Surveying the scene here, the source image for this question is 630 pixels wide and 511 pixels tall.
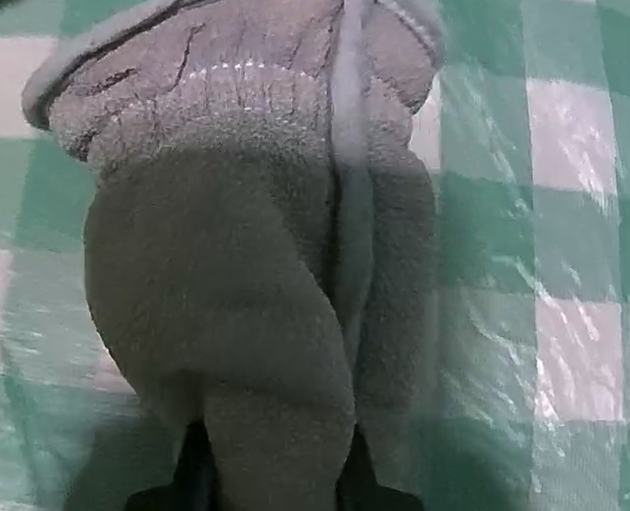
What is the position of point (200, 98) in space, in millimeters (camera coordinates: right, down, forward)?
(-20, -29, 106)

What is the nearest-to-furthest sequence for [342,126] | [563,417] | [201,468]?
[201,468] → [342,126] → [563,417]

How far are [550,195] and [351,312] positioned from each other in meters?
0.095

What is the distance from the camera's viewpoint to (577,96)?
0.178 meters

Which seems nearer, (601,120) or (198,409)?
(198,409)

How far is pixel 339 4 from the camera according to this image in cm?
11.4

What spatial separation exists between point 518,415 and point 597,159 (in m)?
0.083

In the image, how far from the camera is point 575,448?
0.154 metres

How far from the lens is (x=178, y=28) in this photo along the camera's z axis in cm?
10.9

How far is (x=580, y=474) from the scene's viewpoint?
15.2 centimetres

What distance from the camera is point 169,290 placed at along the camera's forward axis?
0.096 meters

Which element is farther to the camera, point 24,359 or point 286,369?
point 24,359

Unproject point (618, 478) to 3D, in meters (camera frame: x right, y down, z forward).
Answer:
(0.090, 0.063, 0.152)

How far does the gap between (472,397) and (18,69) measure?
0.537 ft

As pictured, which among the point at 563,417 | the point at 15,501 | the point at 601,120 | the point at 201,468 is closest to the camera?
the point at 201,468

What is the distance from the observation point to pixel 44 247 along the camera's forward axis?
0.153m

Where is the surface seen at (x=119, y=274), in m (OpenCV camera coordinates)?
(-0.034, 0.003, 0.102)

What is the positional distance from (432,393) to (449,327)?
18 mm

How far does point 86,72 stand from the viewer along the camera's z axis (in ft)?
0.363

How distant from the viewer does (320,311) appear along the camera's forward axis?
9.6 cm

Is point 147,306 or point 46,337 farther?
point 46,337

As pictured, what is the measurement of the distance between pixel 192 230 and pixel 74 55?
0.047m

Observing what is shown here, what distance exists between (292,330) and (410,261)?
1.43 inches
